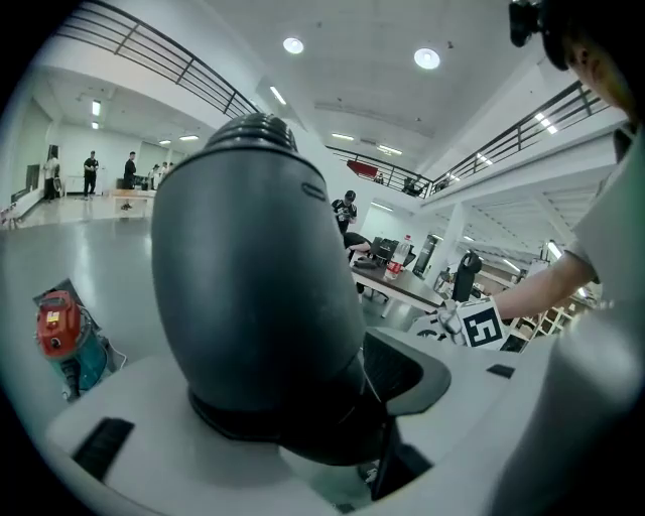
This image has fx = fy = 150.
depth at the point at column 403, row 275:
134.7 cm
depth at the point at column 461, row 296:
94.9 cm
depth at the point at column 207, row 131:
284.0 cm
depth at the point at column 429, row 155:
528.3 cm
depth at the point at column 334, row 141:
765.3 cm
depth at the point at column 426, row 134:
463.0 cm
